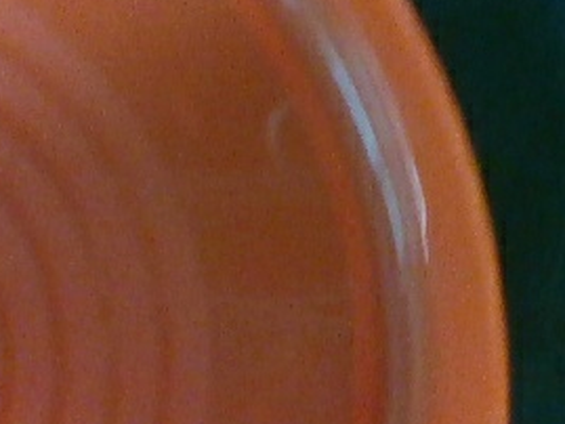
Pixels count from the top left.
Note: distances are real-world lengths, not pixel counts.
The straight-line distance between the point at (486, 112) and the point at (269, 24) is 31mm.
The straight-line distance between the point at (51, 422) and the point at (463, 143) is 67mm.
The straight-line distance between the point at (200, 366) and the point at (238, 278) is 13mm.
